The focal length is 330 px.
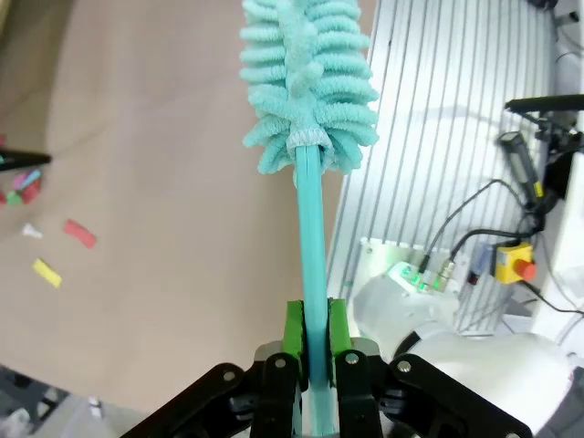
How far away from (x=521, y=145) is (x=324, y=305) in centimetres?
62.3

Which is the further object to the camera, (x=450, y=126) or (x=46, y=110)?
(x=450, y=126)

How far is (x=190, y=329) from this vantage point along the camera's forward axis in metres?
0.434

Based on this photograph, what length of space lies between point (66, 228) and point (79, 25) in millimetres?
280

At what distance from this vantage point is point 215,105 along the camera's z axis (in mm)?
370

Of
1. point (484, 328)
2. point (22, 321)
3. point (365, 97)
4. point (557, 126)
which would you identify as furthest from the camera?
point (484, 328)

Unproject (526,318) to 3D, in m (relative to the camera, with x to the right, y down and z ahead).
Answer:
(0.529, 0.216, 0.612)

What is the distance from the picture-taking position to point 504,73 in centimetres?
54.0

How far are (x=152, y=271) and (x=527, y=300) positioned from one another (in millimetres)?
750

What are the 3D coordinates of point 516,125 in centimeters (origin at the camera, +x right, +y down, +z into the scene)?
(46.6, -20.9, 56.8)

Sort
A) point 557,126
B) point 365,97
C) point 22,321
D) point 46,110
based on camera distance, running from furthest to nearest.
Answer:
point 557,126, point 22,321, point 46,110, point 365,97

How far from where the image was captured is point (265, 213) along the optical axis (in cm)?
40.8

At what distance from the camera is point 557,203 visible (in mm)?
562

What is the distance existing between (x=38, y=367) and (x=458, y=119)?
2.953ft

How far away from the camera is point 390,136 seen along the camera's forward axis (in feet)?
1.802

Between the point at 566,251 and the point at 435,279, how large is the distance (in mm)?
317

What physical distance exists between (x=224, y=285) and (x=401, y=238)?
1.104ft

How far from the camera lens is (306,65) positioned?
0.116 m

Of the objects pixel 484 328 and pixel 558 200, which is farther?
pixel 484 328

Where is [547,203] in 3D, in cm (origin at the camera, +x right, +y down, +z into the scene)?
(55.0, -4.8, 57.9)

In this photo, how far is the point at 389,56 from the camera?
51.7cm

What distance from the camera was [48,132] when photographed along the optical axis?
0.346 meters

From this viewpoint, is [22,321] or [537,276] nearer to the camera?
[22,321]
